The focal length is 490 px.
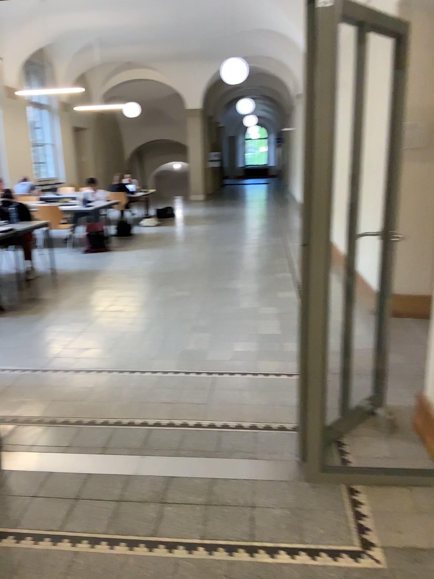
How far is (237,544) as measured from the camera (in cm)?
194

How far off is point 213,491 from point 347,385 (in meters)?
0.81

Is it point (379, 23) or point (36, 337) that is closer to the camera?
point (379, 23)

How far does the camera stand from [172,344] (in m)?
4.06

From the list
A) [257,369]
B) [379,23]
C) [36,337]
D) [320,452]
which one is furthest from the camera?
[36,337]

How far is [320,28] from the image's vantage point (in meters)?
1.88

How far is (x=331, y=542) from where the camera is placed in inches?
76.2

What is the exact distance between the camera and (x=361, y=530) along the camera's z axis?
199cm

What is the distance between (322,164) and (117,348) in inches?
101

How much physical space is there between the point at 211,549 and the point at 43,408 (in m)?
1.56

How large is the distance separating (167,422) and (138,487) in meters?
0.58

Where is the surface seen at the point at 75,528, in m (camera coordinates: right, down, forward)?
(-0.58, 0.99, 2.04)

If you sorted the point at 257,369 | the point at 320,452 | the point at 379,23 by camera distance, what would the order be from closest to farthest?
the point at 379,23 → the point at 320,452 → the point at 257,369

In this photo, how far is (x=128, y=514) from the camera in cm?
211

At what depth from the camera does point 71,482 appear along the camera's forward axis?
2.34 meters

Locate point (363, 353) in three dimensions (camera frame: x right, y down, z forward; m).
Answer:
(0.80, 0.35, 2.68)

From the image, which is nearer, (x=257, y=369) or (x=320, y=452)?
(x=320, y=452)

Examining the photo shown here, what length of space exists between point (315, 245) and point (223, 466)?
3.89 feet

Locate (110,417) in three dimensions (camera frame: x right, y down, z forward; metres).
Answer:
(-0.63, 0.76, 2.91)

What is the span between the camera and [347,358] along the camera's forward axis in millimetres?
2345

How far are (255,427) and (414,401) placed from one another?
0.87 meters

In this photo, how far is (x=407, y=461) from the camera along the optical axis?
231cm

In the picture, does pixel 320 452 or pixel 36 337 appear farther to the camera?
pixel 36 337
